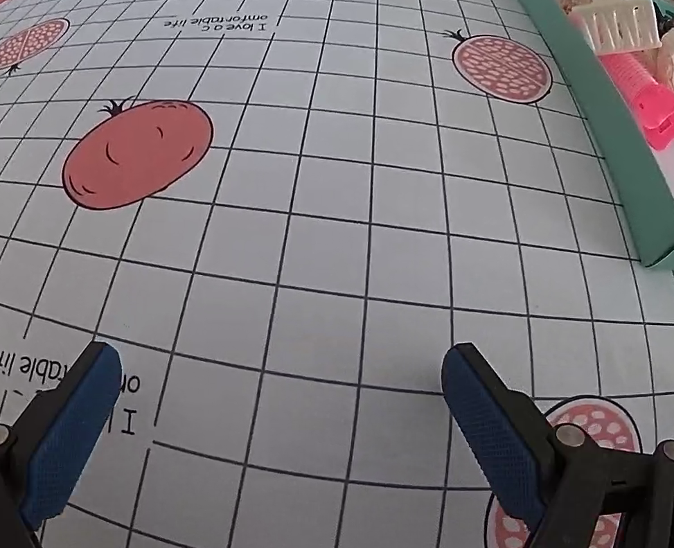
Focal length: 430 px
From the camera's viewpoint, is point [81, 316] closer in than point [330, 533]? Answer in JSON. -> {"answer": false}
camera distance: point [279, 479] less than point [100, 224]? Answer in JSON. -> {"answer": true}
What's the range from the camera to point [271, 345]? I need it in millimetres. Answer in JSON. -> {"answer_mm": 124}
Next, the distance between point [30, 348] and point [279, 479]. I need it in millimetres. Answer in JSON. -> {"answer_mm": 91}
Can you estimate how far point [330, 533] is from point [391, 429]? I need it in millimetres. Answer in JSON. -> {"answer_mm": 34}
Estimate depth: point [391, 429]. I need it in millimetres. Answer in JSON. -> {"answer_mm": 115}
